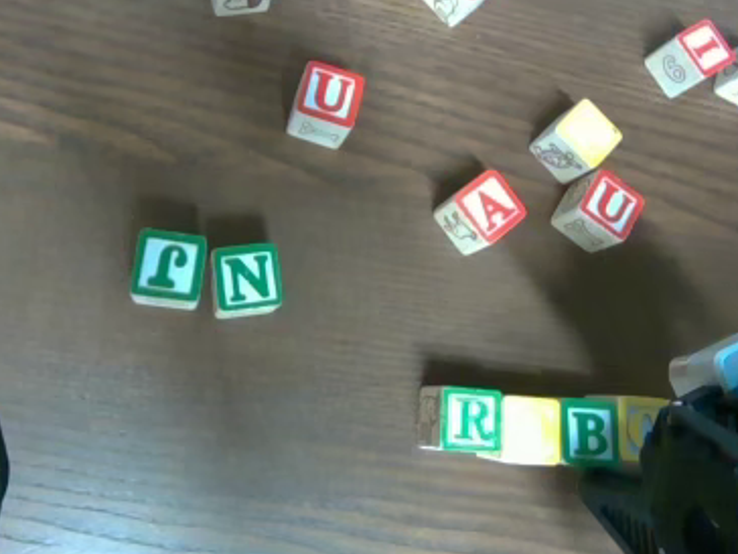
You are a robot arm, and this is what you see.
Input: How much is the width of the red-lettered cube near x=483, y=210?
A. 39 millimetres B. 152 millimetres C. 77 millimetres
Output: A
